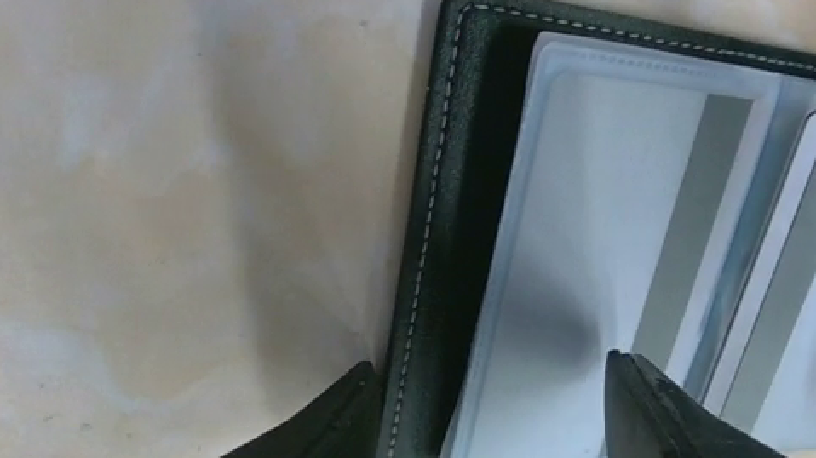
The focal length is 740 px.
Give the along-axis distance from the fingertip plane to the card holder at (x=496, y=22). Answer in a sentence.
Moving straight along its axis, the tool tip reaches the level of the card holder at (x=496, y=22) after 3.4cm.
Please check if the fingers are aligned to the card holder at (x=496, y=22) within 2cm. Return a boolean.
false
